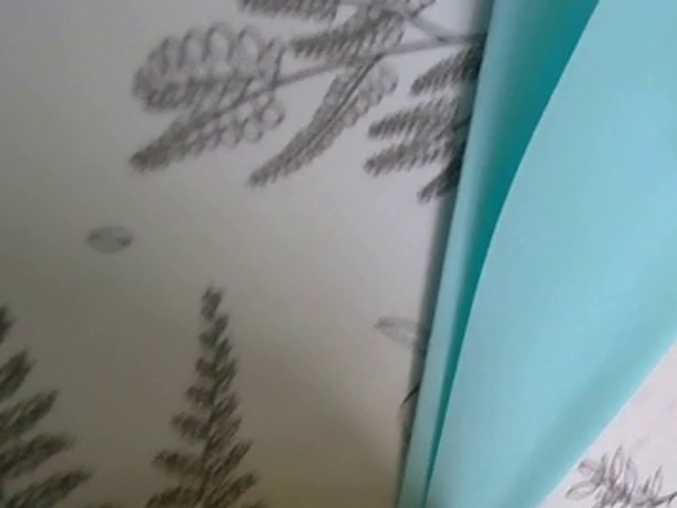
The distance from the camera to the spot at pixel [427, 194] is 7.9 cm.
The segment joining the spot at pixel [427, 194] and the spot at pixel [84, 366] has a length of 3.8 cm.
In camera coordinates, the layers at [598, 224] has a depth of 9.2 cm.
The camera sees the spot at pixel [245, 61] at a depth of 6.7 cm.
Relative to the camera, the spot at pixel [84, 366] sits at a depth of 6.5 cm.
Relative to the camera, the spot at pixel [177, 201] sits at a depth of 6.7 cm.
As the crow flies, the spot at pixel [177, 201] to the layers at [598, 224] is 5.3 cm.
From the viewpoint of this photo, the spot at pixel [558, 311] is 9.2 cm away.
